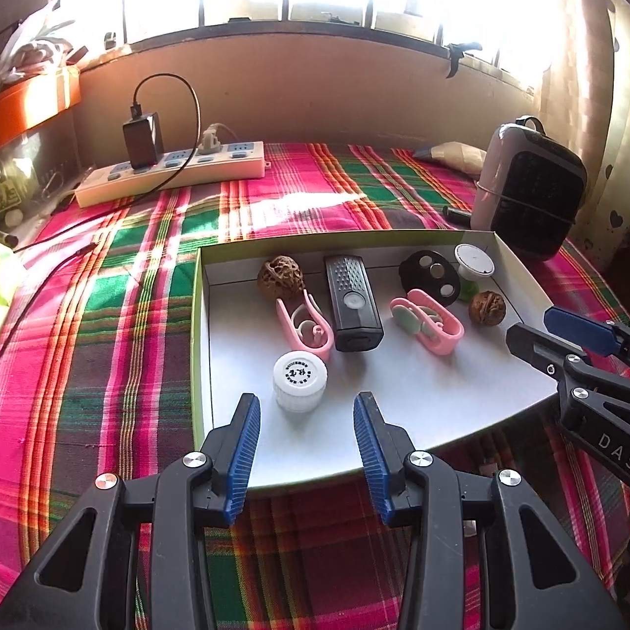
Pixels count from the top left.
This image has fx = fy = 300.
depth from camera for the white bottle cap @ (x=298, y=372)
148 mm.
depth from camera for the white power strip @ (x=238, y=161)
311 mm.
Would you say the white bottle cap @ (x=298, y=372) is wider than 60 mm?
No.
